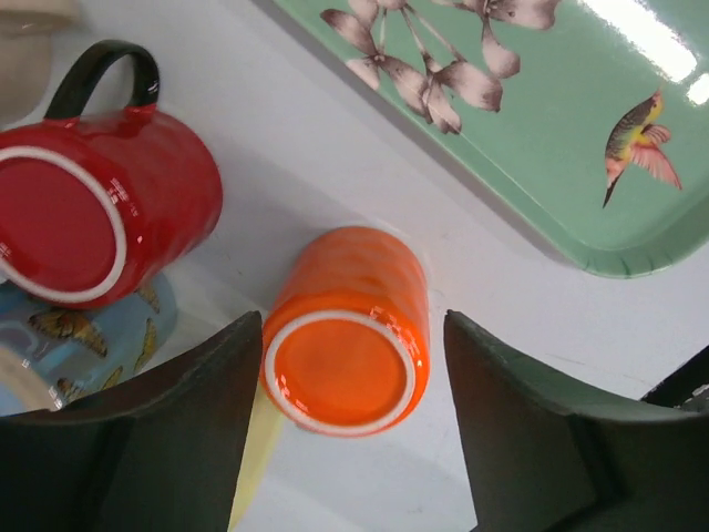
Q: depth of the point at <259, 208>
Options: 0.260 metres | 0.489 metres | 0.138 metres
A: 0.260 metres
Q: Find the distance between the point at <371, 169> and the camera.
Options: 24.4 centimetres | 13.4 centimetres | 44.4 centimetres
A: 24.4 centimetres
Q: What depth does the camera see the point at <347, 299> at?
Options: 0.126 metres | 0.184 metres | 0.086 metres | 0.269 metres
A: 0.184 metres
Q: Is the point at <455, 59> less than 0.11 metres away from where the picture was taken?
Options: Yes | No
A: No
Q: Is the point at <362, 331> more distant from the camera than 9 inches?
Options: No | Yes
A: No
